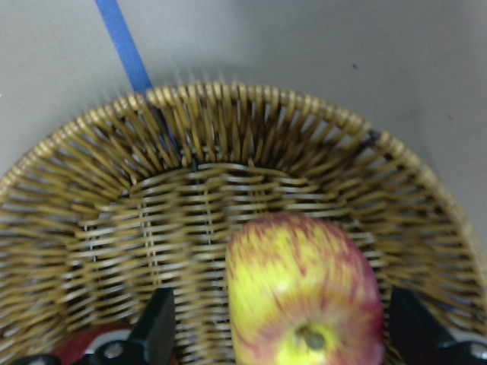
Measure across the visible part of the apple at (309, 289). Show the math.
Physical size ≈ 5.4 cm
Opposite edges: (228, 289), (377, 289)
Apparent size = 377 − 228 = 149 px
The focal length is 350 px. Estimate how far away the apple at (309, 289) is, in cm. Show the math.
Depth = focal length × physical size / apparent size = 350 × 5.4 / 149 = 12.7 cm
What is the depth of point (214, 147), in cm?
17.0
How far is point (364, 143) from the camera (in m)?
0.144
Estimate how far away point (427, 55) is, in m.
0.171
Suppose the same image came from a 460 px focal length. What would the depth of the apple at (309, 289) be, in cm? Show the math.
Depth = focal length × physical size / apparent size = 460 × 5.4 / 149 = 16.7 cm
